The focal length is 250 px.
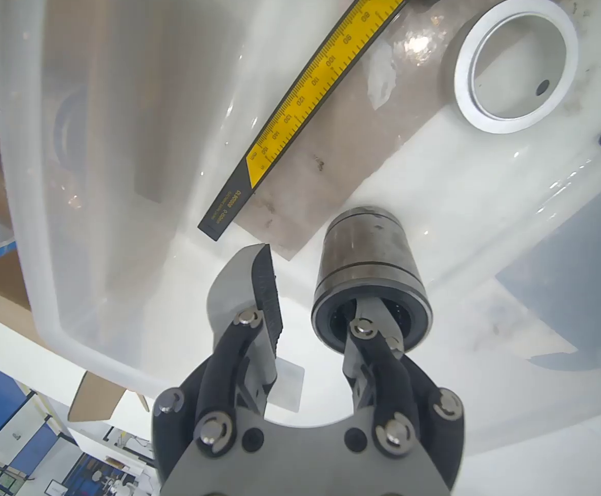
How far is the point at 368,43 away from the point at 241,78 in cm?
6.1

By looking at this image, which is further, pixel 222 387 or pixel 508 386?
pixel 508 386

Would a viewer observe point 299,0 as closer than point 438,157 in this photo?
Yes

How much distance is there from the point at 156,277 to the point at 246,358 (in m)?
0.166

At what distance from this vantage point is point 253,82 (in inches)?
4.88

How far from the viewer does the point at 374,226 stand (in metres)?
0.130

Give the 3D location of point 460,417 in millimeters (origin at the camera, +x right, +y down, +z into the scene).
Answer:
(45, 48, 63)

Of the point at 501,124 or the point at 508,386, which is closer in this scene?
the point at 501,124

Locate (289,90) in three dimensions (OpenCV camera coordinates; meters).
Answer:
(-0.005, -0.074, 0.119)

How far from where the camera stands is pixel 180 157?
15.0cm

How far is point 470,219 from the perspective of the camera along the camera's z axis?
140mm

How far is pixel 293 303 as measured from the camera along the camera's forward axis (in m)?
0.200

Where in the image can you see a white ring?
[515, 83]

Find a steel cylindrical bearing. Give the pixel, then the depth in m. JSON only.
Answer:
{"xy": [366, 252], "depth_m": 0.113}

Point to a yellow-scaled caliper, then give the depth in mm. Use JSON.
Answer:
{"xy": [309, 87], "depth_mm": 116}

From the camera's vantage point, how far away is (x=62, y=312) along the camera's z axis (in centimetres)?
10.0

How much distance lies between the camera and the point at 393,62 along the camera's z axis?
11.0 centimetres

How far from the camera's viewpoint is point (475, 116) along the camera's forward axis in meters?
0.106

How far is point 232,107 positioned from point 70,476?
6224 millimetres

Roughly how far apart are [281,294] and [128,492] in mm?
2538
